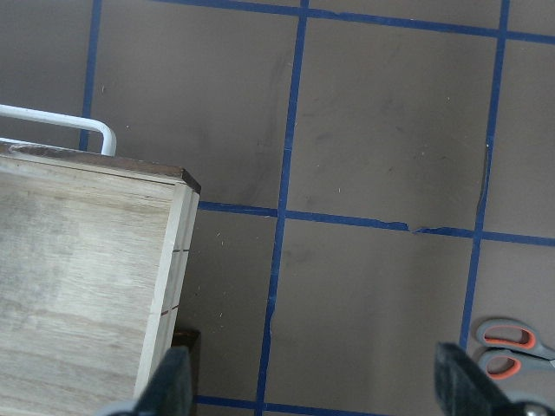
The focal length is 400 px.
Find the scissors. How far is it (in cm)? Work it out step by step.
Location: (526, 354)
Edges: (514, 320), (517, 373)
Size in the image = sqrt((517 - 514)^2 + (373 - 320)^2) = 53 px
Actual size: about 6.5 cm
Distance = focal length * actual size / size in the image = 400 * 6.5 / 53 = 49.1 cm
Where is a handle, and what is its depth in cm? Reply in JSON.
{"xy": [29, 114], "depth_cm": 36.3}
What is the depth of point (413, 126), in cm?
47.5
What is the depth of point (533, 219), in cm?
48.1
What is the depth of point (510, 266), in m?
0.48
